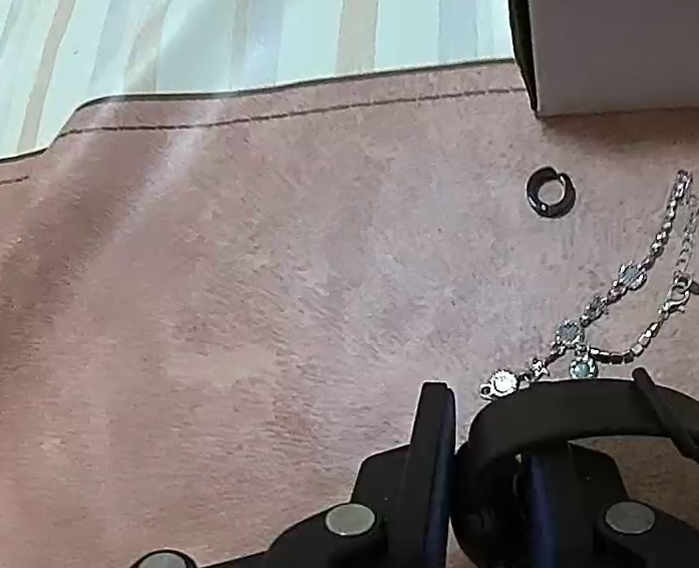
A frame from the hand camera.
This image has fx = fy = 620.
What distance is the surface at (339,56) from the camera at? Round it.
=> 20 cm
What distance is the surface at (601,155) from the camera at? Round it.
=> 16 cm
What distance is the surface at (25,206) from the camera at? Round it.
=> 22 cm
